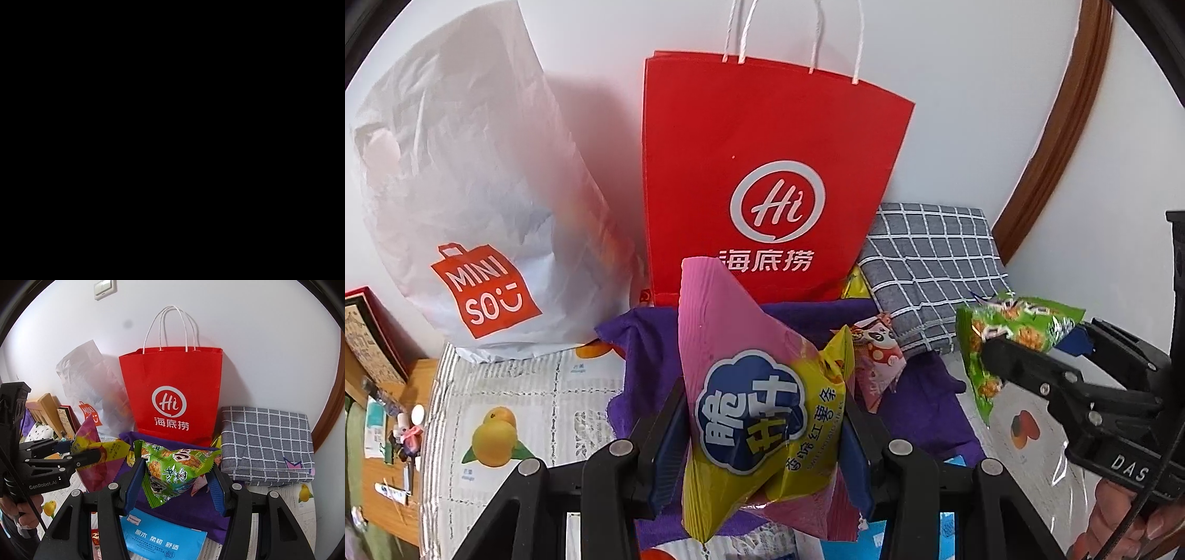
**Question:** Please give distance of the spot at (272, 337) from the green snack packet at (176, 469). Measure in centimeters.
**Answer:** 38.0

**Question:** Please give distance of the purple cloth at (183, 508) from the spot at (108, 399). Measure in centimeters.
**Answer:** 33.6

**Question:** Please give distance of the spot at (282, 416) from the checked cloth at (267, 443). Measure in centimeters.
**Answer:** 11.8

**Question:** Please give distance of the spot at (70, 490) from the spot at (221, 433). Measure in centimeters.
**Answer:** 47.3

**Question:** Please give distance of the spot at (185, 350) from the spot at (210, 537). Measure in centimeters.
**Answer:** 43.8

**Question:** What is the depth value of the spot at (282, 416)? Measure in centimeters.
**Answer:** 32.3

**Question:** I'd like to know which is nearer the camera: the green snack packet at (176, 469) or the purple cloth at (183, 508).
**Answer:** green snack packet

